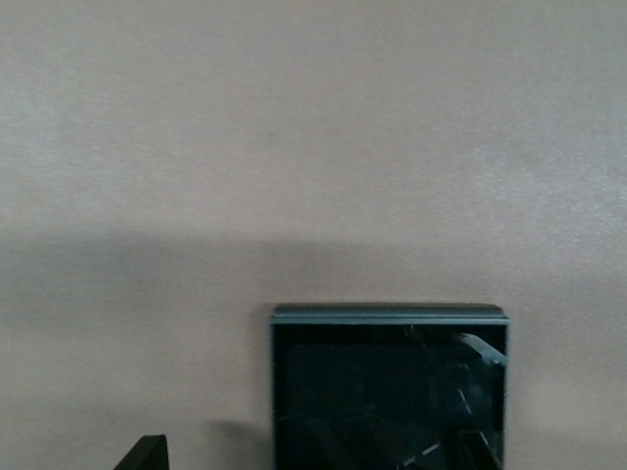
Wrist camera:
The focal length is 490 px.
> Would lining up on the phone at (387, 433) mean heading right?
Yep
